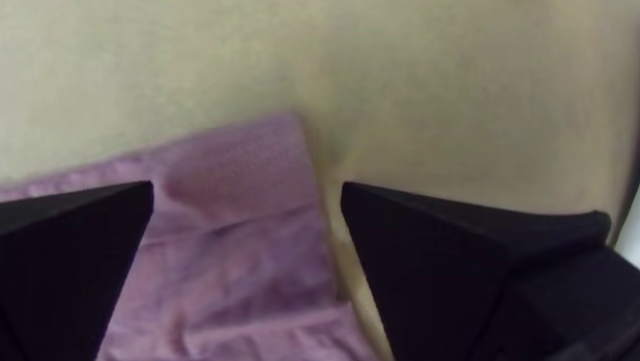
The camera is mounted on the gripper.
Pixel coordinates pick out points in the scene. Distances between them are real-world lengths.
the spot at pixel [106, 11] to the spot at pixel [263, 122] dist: 9 cm
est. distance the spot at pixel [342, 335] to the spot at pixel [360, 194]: 6 cm
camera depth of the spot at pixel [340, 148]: 13 cm
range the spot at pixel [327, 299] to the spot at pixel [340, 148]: 6 cm
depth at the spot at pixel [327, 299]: 13 cm
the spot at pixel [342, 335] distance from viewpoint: 13 cm
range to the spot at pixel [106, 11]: 12 cm
